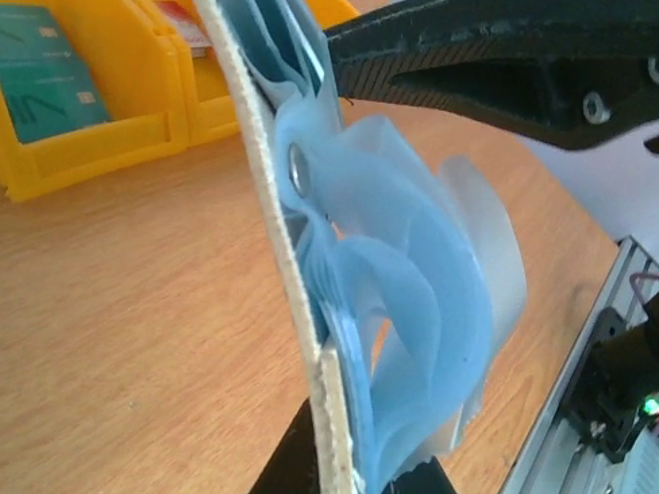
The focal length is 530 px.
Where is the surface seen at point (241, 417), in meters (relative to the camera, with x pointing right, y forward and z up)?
(-0.051, 0.312, -0.100)

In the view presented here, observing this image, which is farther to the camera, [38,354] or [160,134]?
[160,134]

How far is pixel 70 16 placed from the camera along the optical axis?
1.244 ft

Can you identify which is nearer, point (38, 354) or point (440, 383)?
point (440, 383)

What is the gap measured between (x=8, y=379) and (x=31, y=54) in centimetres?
22.3

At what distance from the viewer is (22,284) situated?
0.29 meters

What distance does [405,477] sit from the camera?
65mm

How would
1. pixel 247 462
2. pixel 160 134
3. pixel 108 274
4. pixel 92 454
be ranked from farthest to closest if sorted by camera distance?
pixel 160 134, pixel 108 274, pixel 247 462, pixel 92 454

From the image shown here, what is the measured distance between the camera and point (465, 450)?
15.09 inches

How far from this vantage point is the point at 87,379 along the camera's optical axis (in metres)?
0.28

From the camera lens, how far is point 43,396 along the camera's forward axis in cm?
26.7

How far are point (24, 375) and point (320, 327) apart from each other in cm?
25.6

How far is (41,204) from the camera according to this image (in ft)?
1.06

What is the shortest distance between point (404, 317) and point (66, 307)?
0.27 metres

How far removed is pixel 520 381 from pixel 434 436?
41.7 cm

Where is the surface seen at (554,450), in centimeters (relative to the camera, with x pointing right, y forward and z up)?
(18.5, 42.9, -16.8)

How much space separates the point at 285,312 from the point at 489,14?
0.994 ft

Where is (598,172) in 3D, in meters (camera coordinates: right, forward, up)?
(0.383, 0.731, 0.106)

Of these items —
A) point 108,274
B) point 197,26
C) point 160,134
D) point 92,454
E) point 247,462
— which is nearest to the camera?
point 92,454

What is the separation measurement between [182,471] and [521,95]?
25.2cm

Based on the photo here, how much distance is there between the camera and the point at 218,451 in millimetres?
294

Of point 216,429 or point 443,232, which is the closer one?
point 443,232

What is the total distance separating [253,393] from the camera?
0.32 metres
